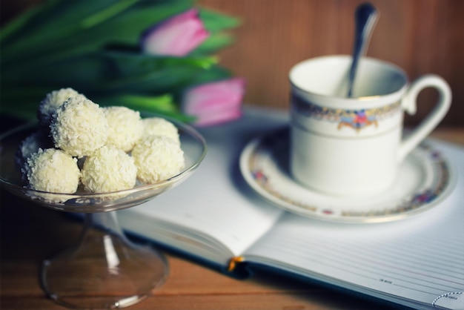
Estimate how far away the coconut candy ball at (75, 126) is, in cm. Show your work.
Opposite edges: (79, 95), (79, 157)
True size across the view ≈ 4.5 cm
Apparent size = 157 − 95 = 62 px
Focal length ≈ 580 px
Depth = focal length × true size / apparent size = 580 × 4.5 / 62 = 42.1 cm
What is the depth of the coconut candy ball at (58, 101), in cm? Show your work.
Opposite edges: (39, 121), (77, 91)
True size across the view ≈ 4.0 cm
Apparent size = √((77 − 39)² + (121 − 91)²) = 48 px
Depth = focal length × true size / apparent size = 580 × 4.0 / 48 = 48.3 cm
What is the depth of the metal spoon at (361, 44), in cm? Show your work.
Opposite edges: (369, 2), (350, 97)
True size across the view ≈ 10.4 cm
Apparent size = √((369 − 350)² + (97 − 2)²) = 97 px
Depth = focal length × true size / apparent size = 580 × 10.4 / 97 = 62.2 cm
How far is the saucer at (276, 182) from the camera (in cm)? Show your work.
Opposite edges: (238, 162), (454, 188)
True size across the view ≈ 22.5 cm
Apparent size = √((454 − 238)² + (188 − 162)²) = 218 px
Depth = focal length × true size / apparent size = 580 × 22.5 / 218 = 59.9 cm
